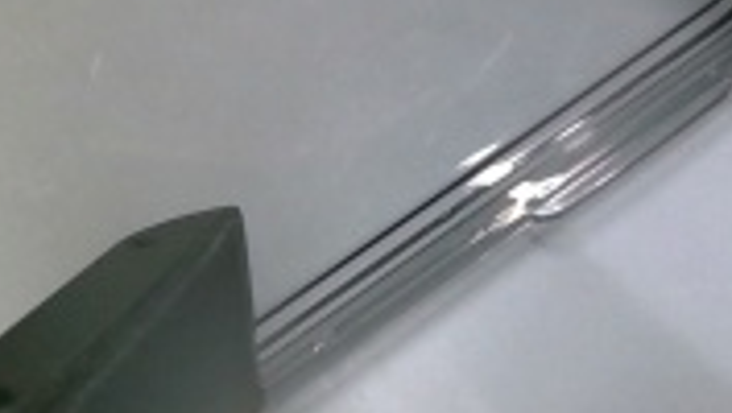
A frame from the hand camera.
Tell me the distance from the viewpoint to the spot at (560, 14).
approx. 16.5 centimetres
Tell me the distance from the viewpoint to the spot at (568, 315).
approx. 13.5 centimetres
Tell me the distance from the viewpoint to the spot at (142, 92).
approx. 19.1 centimetres
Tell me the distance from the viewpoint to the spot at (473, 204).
approx. 15.0 centimetres
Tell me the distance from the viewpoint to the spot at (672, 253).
approx. 13.4 centimetres
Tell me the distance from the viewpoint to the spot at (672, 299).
approx. 13.1 centimetres
